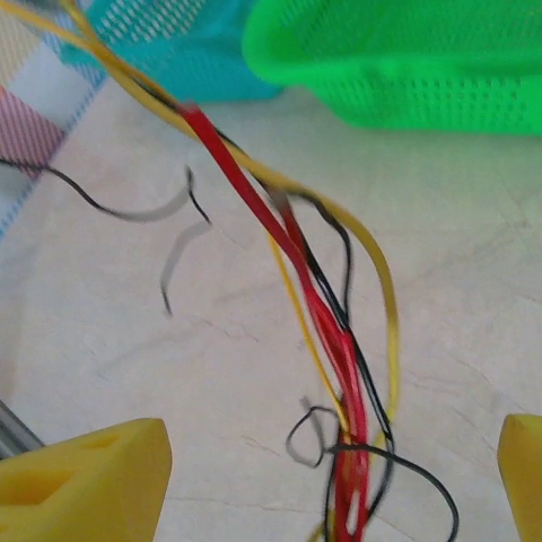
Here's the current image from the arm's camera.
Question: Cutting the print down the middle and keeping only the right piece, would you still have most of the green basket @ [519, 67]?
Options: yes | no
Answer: yes

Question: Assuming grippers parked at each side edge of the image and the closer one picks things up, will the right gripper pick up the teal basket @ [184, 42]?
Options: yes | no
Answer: no

